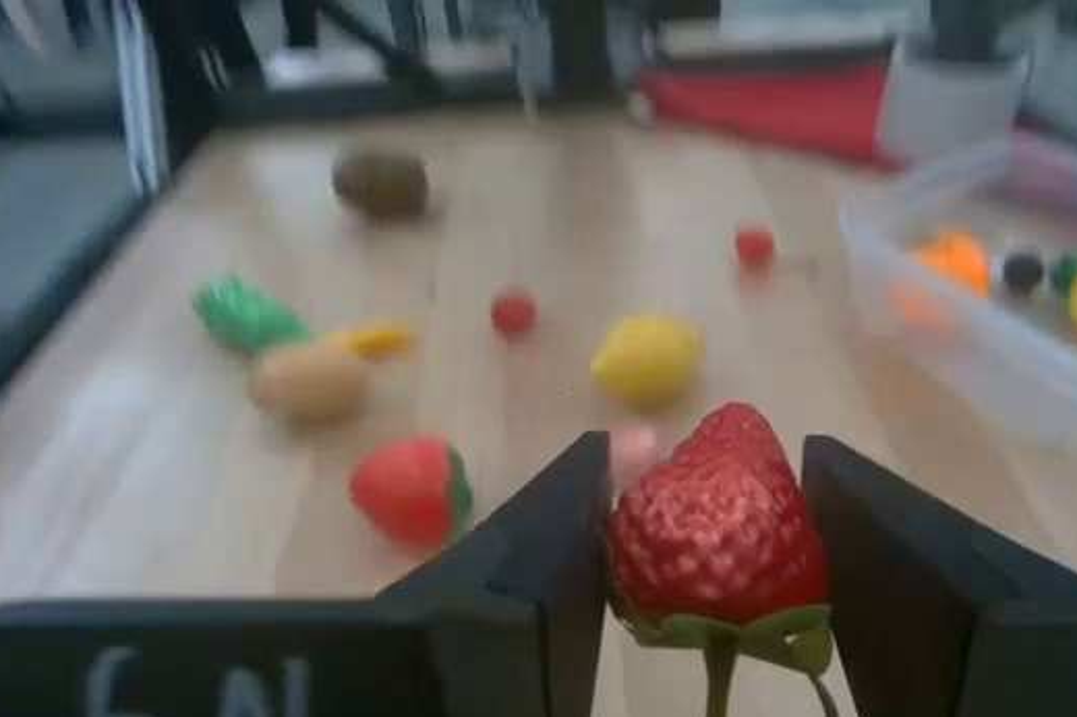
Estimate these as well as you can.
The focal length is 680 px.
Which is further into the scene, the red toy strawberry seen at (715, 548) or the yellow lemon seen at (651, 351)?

the yellow lemon

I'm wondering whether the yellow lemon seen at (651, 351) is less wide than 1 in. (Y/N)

N

